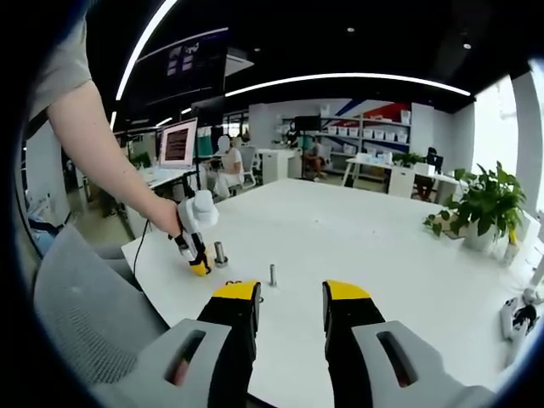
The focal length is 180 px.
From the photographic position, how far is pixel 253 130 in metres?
6.373

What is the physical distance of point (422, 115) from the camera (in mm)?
3600

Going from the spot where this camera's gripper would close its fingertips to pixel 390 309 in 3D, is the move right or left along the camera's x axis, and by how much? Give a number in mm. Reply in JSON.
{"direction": "right", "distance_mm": 206}

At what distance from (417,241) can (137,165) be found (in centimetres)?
349.3

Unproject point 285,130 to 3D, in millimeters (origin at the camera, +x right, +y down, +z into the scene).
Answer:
(-20, -2561, 5989)

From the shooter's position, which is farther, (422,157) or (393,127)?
(393,127)

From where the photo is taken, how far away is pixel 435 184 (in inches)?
116.41

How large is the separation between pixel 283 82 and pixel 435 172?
4.317 meters

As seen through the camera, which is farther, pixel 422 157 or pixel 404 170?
pixel 422 157

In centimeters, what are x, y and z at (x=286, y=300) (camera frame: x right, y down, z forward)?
(0.2, 20.0, 32.9)

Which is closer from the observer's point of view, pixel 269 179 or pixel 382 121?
pixel 269 179

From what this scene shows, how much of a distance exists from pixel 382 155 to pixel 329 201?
2809mm

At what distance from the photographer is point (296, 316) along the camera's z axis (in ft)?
0.953

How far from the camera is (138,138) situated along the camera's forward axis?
3801mm

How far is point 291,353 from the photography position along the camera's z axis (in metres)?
0.214

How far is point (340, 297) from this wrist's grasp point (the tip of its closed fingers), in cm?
4.7

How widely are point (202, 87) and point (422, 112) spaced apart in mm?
5643

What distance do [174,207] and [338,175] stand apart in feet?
17.219

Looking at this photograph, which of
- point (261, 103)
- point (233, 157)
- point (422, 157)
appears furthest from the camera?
point (261, 103)

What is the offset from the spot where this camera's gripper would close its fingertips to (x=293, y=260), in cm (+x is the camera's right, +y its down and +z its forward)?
(1.0, 9.7, 32.9)

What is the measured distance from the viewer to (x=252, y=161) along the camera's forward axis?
285.2cm

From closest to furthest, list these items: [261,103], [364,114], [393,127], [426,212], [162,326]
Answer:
[162,326], [426,212], [393,127], [364,114], [261,103]

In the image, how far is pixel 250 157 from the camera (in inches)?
112.52

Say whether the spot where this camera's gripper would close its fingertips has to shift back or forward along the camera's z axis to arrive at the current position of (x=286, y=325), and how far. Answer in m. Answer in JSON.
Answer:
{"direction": "forward", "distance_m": 0.143}

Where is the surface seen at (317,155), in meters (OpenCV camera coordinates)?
(0.792, -1.174, 4.337)

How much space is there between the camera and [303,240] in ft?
1.822

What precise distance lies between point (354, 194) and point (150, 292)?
1081 millimetres
